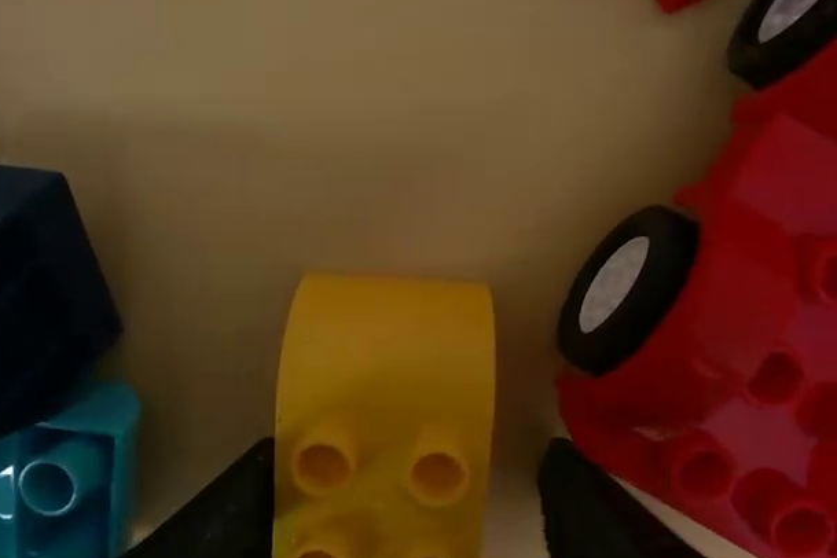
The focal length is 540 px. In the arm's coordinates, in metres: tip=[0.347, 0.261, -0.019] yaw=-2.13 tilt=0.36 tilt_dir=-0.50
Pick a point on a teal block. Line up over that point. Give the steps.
Teal block: at (74, 477)
Where the gripper would land: (411, 469)
Gap right in the image ~ -0.051 m
Gap up in the image ~ 0.006 m
Image right, in the arm's axes = (cos(yaw), sin(yaw)) = (cos(-2.13), sin(-2.13)) = (-0.531, -0.848)
Image up, in the arm's axes = (-sin(yaw), cos(yaw)) = (0.848, -0.531)
Move = gap right * image right + gap up * image up = -0.051 * (-0.531, -0.848) + 0.006 * (0.848, -0.531) = (0.032, 0.040) m
New position = tip + move = (0.347, 0.261) + (0.032, 0.040) = (0.379, 0.301) m
Distance to move = sqrt(0.032**2 + 0.040**2) = 0.051 m
Lined up before the move (within 0.02 m)? 0.051 >= 0.02, so no
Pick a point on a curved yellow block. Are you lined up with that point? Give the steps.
Curved yellow block: at (386, 367)
Where the gripper would land: (411, 469)
Gap right in the image ~ -0.004 m
Gap up in the image ~ 0.023 m
Image right, in the arm's axes = (cos(yaw), sin(yaw)) = (cos(-2.13), sin(-2.13)) = (-0.531, -0.848)
Image up, in the arm's axes = (-sin(yaw), cos(yaw)) = (0.848, -0.531)
Move = gap right * image right + gap up * image up = -0.004 * (-0.531, -0.848) + 0.023 * (0.848, -0.531) = (0.022, -0.009) m
New position = tip + move = (0.347, 0.261) + (0.022, -0.009) = (0.369, 0.252) m
Distance to move = sqrt(0.022**2 + (-0.009)**2) = 0.024 m
Lined up (within 0.02 m)? 0.024 >= 0.02, so no
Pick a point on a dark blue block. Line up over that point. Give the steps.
Dark blue block: at (19, 297)
Where the gripper would land: (411, 469)
Gap right in the image ~ -0.054 m
Gap up in the image ~ 0.033 m
Image right, in the arm's axes = (cos(yaw), sin(yaw)) = (cos(-2.13), sin(-2.13)) = (-0.531, -0.848)
Image up, in the arm's axes = (-sin(yaw), cos(yaw)) = (0.848, -0.531)
Move = gap right * image right + gap up * image up = -0.054 * (-0.531, -0.848) + 0.033 * (0.848, -0.531) = (0.057, 0.028) m
New position = tip + move = (0.347, 0.261) + (0.057, 0.028) = (0.404, 0.289) m
Distance to move = sqrt(0.057**2 + 0.028**2) = 0.064 m
Lined up before the move (within 0.02 m)? 0.064 >= 0.02, so no
